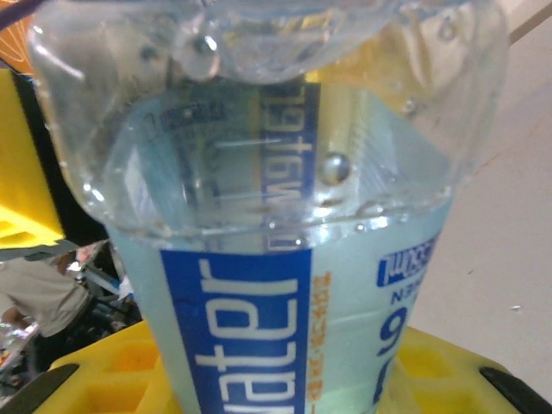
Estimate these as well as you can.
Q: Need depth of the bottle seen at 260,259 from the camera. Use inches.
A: Somewhere near 1.8 in.
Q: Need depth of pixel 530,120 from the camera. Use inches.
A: Somewhere near 13.9 in.
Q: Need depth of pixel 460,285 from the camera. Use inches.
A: Somewhere near 11.5 in.
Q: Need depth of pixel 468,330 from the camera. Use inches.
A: Somewhere near 10.3 in.
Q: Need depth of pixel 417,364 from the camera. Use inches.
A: Somewhere near 2.8 in.
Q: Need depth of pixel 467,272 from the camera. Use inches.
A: Somewhere near 11.6 in.
